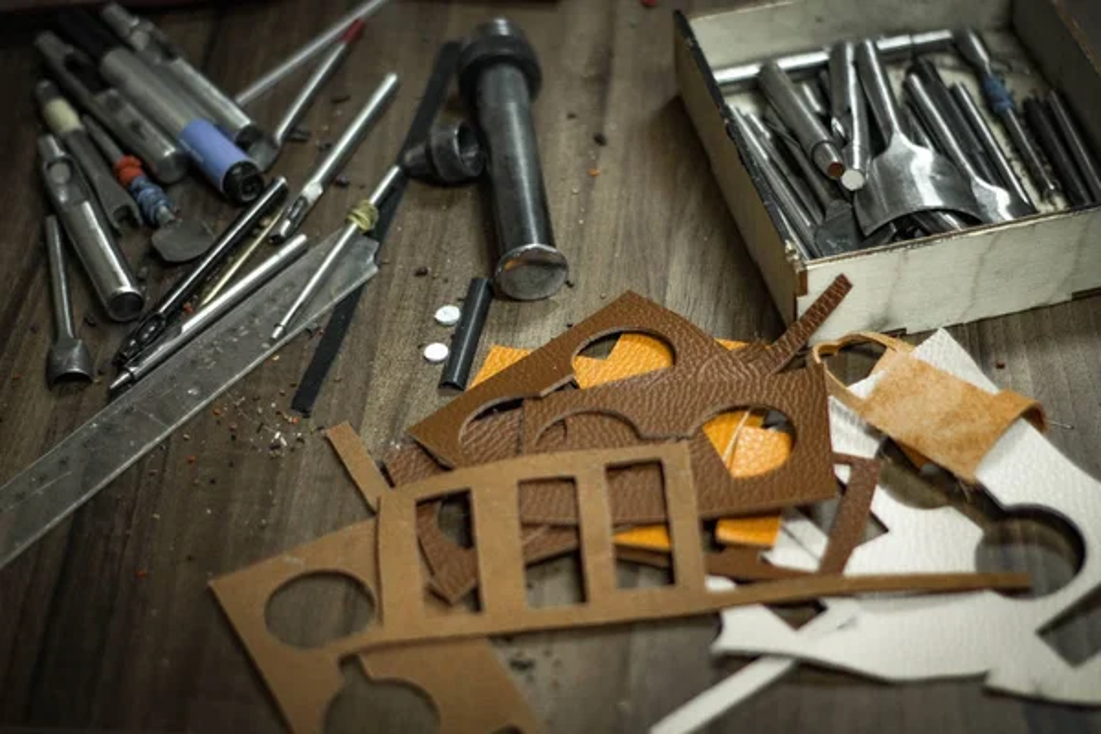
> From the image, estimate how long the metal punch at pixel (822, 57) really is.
Approx. 10.6 centimetres.
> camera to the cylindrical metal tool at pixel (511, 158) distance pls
Approx. 84.1 centimetres.
